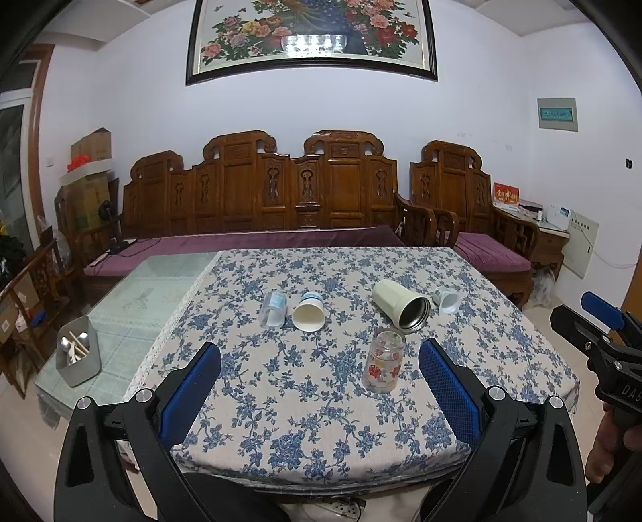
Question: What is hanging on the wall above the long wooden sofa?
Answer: A framed floral picture

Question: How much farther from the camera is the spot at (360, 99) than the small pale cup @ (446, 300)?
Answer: Looks like 76.6 centimetres.

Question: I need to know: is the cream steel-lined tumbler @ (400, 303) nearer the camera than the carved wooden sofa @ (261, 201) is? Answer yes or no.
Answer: yes

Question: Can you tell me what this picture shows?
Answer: A living room with carved wooden seating, a framed floral picture on the wall and a cloth-covered table holding several cups and a jar, seen between gripper fingers with blue pads.

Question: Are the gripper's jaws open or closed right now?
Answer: Open

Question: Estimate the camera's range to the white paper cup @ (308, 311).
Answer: About 51.7 centimetres from the camera.

